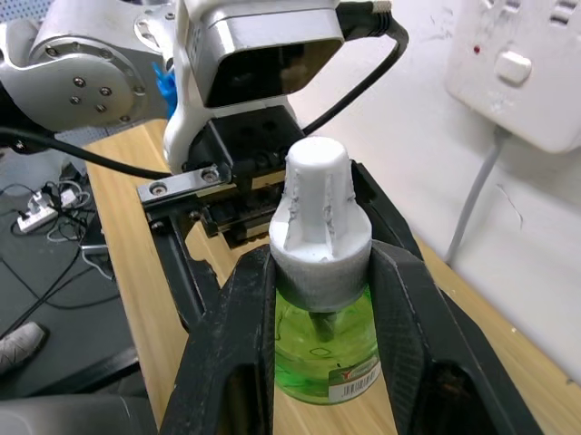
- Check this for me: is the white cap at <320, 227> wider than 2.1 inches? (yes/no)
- No.
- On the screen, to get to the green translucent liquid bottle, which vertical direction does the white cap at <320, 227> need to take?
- Down.
